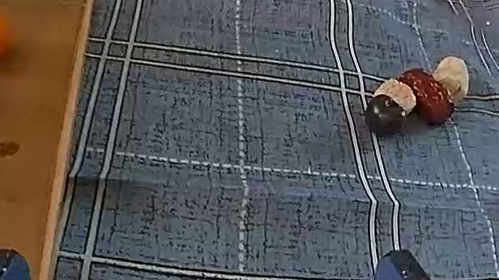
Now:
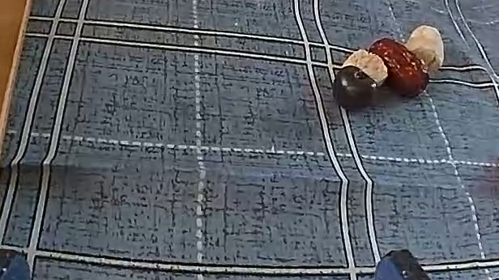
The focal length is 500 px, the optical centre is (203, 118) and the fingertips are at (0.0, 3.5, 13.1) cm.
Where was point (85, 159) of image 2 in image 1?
[138, 175]
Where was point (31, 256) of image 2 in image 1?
[87, 261]
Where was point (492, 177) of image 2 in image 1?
out of view
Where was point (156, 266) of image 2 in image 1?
[202, 275]
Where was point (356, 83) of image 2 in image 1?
[387, 111]
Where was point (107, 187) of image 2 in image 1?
[158, 201]
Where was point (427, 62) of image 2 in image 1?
[452, 92]
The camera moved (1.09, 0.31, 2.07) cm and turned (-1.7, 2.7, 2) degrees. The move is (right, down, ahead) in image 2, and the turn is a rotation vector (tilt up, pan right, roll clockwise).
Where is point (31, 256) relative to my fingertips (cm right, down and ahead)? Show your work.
Same point in image 1: (87, 261)
Lens distortion: too large to triangulate
Estimated depth: about 18.9 cm
Right of the camera: about -7.0 cm
Down from the camera: about 5.6 cm
From the fingertips = (right, down, depth) - fingertips = (-7.0, 5.6, 18.9) - (0.0, 3.5, 13.1) = (-7.0, 2.1, 5.8) cm
Between the fingers? no
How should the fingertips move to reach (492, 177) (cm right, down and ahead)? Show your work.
Same point in image 1: out of view, so can't triangulate
Estimated depth: about 27.3 cm
Right of the camera: about 18.1 cm
Down from the camera: about 3.7 cm
From the fingertips = (right, down, depth) - fingertips = (18.1, 3.7, 27.3) - (0.0, 3.5, 13.1) = (18.1, 0.2, 14.2) cm
Between the fingers? no
